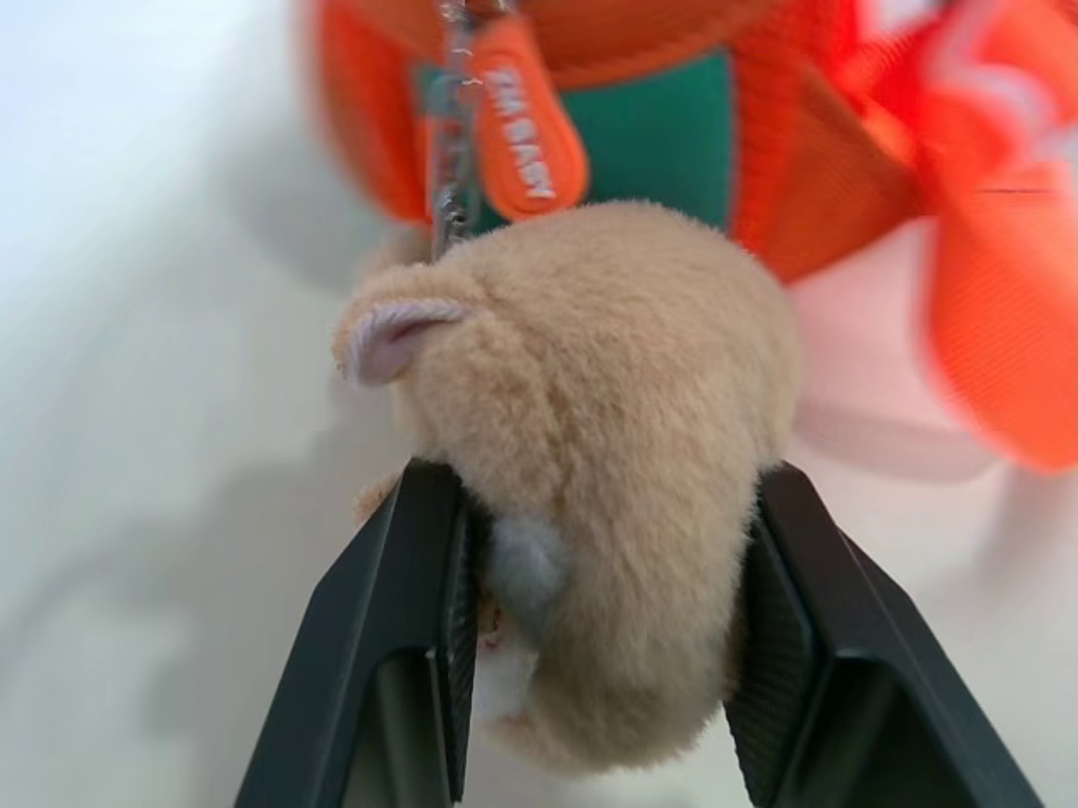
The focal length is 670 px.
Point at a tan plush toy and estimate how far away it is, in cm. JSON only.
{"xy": [593, 361], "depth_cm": 6.8}
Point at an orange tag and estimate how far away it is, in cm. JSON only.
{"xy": [529, 150], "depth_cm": 9.4}
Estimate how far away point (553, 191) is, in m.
0.094
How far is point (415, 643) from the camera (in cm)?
6.0
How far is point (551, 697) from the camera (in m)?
0.075
